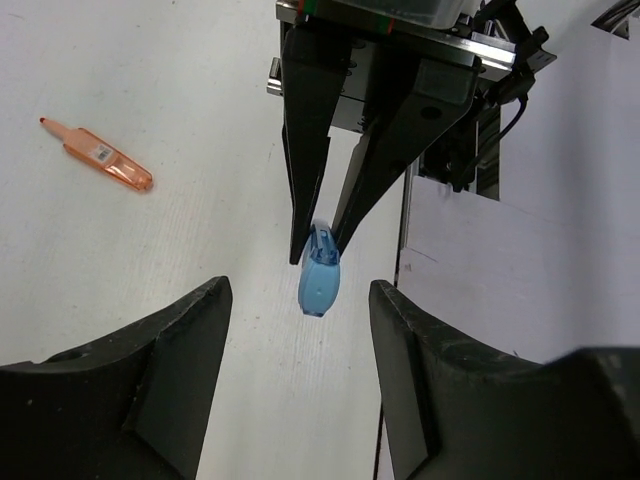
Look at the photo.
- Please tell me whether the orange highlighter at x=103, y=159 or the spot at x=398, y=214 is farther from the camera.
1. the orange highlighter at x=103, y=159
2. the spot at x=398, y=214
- 2
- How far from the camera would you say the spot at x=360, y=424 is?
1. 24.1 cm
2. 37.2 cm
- 2
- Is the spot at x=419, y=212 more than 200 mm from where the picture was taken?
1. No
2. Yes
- 2
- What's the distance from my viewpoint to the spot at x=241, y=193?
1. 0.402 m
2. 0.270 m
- 1
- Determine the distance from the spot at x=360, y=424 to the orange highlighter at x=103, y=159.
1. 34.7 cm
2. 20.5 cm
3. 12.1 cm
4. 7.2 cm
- 1
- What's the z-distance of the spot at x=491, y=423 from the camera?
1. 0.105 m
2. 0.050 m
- 2
